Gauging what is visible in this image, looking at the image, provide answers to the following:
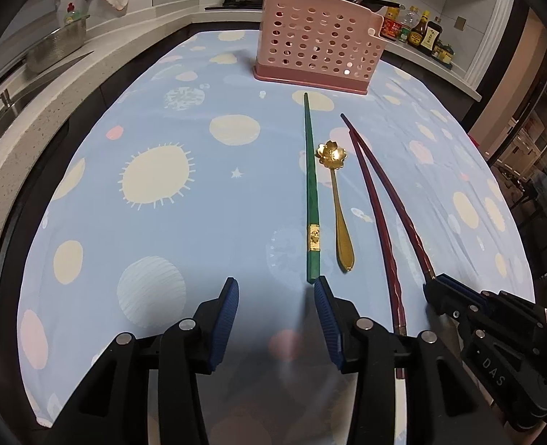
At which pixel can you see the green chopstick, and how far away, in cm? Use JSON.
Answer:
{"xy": [310, 191], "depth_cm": 16.9}

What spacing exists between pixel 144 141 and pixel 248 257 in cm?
15.1

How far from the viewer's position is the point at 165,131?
0.613ft

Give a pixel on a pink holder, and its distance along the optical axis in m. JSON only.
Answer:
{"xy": [316, 43], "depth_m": 0.219}

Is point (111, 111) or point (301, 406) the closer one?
point (301, 406)

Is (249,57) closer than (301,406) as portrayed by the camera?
No

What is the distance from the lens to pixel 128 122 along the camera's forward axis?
0.619ft

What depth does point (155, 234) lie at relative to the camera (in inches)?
5.36

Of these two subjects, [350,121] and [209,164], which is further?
[350,121]

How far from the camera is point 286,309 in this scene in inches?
4.87

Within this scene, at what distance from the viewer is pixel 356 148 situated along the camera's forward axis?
0.209 metres

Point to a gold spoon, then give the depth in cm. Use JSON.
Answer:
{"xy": [338, 202], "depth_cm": 16.9}

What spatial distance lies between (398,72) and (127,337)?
2.247 ft

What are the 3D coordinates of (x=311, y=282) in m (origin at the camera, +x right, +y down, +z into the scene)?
(0.023, 0.037, 0.133)

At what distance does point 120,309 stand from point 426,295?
0.705 feet

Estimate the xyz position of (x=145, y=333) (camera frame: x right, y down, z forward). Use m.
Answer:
(-0.075, 0.065, 0.103)

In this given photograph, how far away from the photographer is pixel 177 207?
14.9cm

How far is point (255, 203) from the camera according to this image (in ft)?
0.521

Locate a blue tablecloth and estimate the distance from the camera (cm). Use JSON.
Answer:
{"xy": [159, 108], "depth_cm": 20.5}

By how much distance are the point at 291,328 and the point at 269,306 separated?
0.018 m

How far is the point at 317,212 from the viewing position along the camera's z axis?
0.522ft
